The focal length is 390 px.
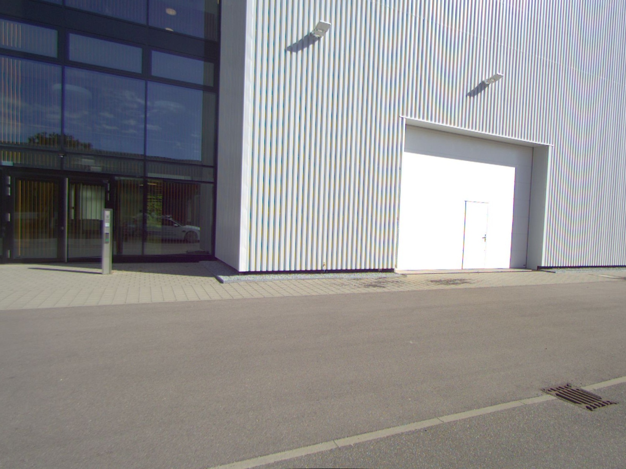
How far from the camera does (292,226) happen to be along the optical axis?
32.5 ft

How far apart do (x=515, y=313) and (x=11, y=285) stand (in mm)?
9353

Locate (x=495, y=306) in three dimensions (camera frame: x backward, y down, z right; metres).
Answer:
(-7.33, 1.36, 3.55)

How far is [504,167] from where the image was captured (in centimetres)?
1373

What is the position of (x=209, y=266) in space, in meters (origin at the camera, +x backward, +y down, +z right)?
(-10.72, 0.85, -2.82)

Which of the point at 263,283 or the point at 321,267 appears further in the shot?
the point at 321,267

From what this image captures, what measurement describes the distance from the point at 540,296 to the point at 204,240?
11.2 meters

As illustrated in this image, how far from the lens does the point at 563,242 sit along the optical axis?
14230 millimetres

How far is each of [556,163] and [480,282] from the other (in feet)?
23.3

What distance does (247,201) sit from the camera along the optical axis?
9.38 m

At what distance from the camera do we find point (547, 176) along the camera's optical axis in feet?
44.7

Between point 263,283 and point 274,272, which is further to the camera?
point 274,272

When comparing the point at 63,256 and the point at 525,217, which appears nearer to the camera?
the point at 63,256

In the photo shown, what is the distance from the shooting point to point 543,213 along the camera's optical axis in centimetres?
1371

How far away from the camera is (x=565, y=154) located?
46.0 feet

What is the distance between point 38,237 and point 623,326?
13.8m

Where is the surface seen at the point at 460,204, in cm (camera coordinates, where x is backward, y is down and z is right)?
(-1297, -100, 506)

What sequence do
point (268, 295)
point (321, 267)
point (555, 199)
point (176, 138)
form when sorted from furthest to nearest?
point (555, 199)
point (176, 138)
point (321, 267)
point (268, 295)

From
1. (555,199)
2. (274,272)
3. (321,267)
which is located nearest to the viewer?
(274,272)

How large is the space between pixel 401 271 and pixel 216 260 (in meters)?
5.71

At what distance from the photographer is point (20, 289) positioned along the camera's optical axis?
7141mm

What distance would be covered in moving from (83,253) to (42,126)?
13.3 ft

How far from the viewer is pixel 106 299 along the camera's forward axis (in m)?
6.64
